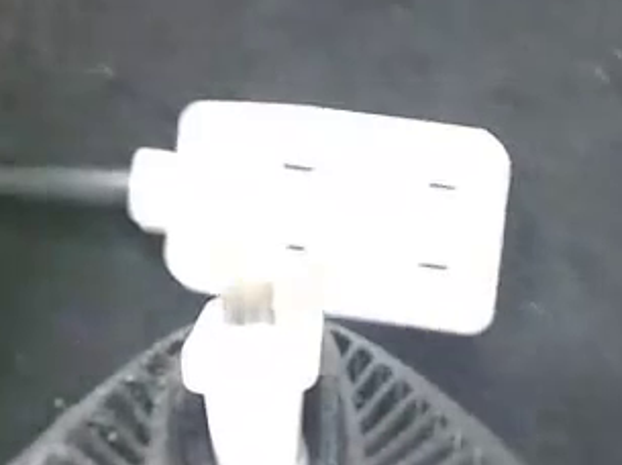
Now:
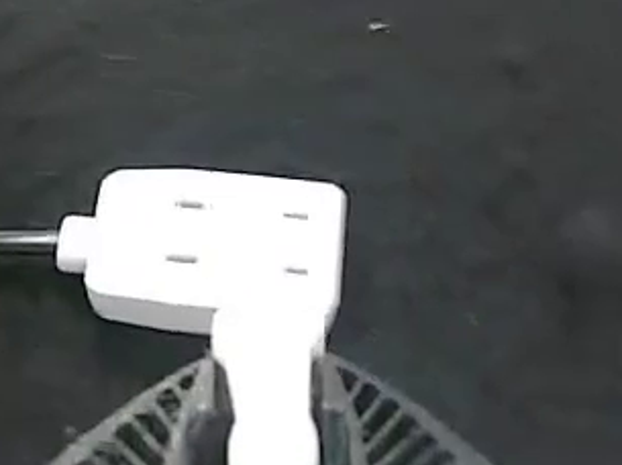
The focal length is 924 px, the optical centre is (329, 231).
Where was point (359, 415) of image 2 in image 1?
on the gripper
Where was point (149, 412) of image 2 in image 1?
on the gripper
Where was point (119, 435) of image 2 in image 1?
on the gripper
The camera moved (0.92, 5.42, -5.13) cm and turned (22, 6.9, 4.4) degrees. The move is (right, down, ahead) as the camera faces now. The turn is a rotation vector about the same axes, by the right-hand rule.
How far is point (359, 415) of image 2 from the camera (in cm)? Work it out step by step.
Match in image 1: it moves with the camera, so can't triangulate
Depth ~ 11.4 cm
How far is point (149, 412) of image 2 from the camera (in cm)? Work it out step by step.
Match in image 1: it moves with the camera, so can't triangulate
Depth ~ 11.0 cm
